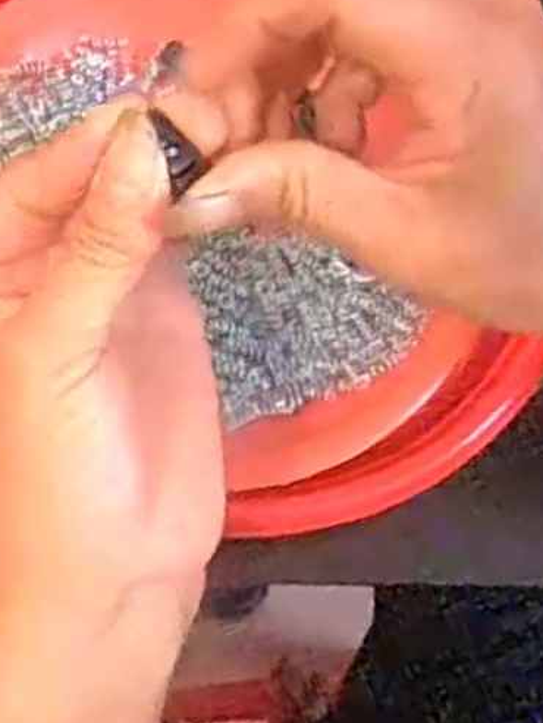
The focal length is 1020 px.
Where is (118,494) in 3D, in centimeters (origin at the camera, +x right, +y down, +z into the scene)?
(-3.3, 2.8, 22.1)

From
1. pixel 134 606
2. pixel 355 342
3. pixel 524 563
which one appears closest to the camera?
pixel 134 606

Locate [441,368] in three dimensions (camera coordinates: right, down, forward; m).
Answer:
(0.053, 0.001, 0.334)

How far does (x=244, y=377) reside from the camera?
0.338m

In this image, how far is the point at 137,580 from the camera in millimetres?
233

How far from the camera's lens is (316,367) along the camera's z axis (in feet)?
1.111

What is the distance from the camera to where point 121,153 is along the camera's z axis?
0.211 meters

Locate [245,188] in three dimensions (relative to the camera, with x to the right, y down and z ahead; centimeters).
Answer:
(-0.5, -3.7, 21.6)

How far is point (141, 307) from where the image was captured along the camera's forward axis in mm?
251

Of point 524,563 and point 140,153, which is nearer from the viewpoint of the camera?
point 140,153

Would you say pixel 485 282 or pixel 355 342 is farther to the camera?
pixel 355 342

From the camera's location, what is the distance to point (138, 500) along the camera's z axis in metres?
0.227

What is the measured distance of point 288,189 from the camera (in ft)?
0.719

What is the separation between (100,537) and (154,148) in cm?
8.3

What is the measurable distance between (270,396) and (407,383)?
43 millimetres

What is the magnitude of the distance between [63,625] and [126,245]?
8.3 centimetres

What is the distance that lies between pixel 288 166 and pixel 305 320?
0.419ft

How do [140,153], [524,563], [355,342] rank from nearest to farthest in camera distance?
[140,153], [355,342], [524,563]

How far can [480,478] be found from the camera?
1.338ft

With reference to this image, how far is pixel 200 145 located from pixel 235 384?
129 mm

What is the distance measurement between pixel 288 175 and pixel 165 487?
0.076 meters

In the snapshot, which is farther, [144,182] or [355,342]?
[355,342]

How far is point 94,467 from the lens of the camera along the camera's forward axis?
8.53 inches
